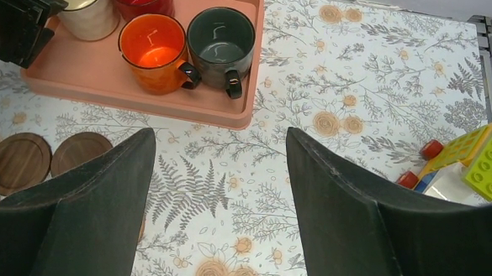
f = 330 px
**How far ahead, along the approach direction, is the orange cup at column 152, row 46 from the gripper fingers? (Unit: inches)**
12

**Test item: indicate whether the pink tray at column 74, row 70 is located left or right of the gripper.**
left

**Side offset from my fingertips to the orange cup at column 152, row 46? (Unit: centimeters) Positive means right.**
-11

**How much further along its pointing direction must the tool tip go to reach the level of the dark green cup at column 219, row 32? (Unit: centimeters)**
29

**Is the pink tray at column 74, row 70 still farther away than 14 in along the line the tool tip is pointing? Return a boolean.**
False

